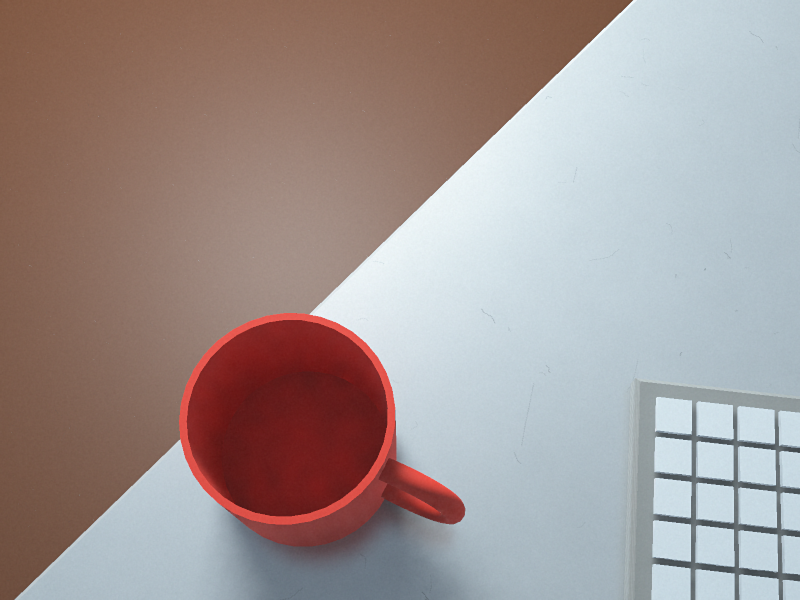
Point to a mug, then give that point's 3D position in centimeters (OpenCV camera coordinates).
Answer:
(300, 432), at (-4.7, 6.3, 44.5)

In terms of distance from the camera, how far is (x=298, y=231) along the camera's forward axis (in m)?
1.312

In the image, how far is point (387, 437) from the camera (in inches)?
14.47

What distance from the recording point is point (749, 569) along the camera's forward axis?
0.413 metres

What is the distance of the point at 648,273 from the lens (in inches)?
18.80

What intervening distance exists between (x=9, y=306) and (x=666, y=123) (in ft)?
3.370

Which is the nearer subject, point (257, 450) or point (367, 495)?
point (367, 495)

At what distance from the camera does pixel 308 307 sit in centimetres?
127.2

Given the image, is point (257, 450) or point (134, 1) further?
point (134, 1)

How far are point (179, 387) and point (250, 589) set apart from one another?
2.754 feet

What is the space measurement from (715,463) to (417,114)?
1.021 m

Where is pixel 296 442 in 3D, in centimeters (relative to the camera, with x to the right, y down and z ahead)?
(-4.9, 6.8, 44.3)

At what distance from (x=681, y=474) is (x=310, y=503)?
17.0 centimetres

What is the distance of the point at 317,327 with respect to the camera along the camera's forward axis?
0.390 m

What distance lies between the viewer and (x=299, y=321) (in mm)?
386

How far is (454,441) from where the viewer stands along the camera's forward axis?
0.447 m

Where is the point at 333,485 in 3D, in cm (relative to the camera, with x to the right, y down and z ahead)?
(-3.1, 8.6, 43.6)

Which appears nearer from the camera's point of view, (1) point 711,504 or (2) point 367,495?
(2) point 367,495
